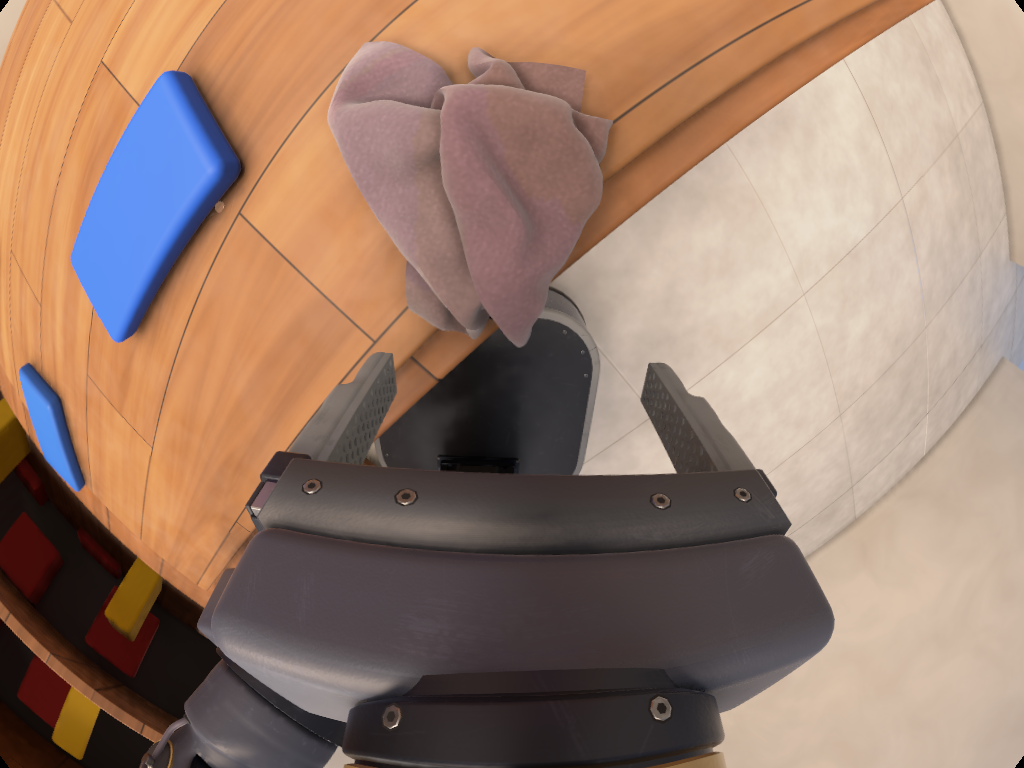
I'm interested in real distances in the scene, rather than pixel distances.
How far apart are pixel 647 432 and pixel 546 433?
1.518 feet

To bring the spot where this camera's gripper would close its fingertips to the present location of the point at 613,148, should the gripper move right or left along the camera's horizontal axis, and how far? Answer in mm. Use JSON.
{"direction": "right", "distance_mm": 42}

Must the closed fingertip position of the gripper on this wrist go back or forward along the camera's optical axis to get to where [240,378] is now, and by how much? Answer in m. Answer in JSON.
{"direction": "forward", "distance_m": 0.041}

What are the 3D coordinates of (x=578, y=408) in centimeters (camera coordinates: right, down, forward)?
(13.5, 5.0, 76.4)

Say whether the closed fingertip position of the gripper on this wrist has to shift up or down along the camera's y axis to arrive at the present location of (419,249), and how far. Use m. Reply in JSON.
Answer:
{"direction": "up", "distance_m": 0.050}

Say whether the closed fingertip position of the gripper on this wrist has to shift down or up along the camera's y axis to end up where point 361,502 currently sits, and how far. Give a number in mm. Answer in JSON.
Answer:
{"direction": "down", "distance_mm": 26}

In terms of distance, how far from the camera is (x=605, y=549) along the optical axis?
0.061 meters

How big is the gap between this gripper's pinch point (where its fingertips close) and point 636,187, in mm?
113

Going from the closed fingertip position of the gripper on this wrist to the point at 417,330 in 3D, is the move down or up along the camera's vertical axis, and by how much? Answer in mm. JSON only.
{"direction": "up", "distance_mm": 24}

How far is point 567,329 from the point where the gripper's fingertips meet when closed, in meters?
0.535

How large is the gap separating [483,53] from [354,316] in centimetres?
14.4

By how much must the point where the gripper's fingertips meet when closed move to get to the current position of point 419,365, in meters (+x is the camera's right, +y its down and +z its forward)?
(-0.058, -0.008, 0.054)

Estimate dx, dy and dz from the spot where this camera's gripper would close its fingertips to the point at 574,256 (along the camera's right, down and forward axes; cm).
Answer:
(2.8, -6.2, 2.3)

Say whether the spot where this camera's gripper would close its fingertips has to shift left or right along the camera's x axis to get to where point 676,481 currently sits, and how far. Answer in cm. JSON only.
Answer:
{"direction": "right", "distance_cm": 3.2}

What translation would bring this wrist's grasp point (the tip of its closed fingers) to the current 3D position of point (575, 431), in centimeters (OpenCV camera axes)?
(13.0, 10.3, 62.8)

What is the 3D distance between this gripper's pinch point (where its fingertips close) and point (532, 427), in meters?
0.631

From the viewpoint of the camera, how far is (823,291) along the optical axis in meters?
0.864

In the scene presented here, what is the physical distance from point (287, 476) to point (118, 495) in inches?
20.75

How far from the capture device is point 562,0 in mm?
109

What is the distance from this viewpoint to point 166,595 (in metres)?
0.779
